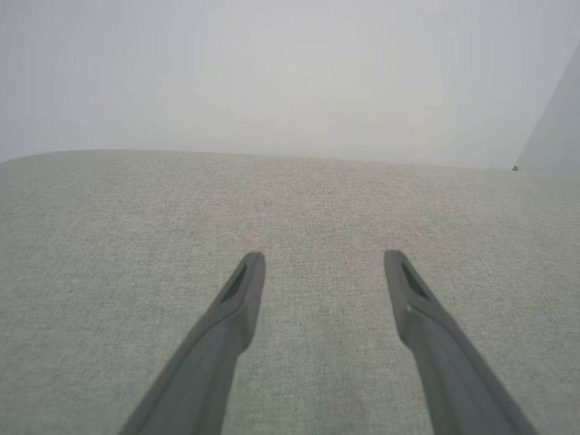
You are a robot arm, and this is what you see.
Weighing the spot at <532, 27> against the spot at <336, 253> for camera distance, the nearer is the spot at <336, 253>.
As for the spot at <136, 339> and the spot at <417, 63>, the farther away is the spot at <417, 63>.
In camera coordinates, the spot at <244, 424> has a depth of 13.9 cm.
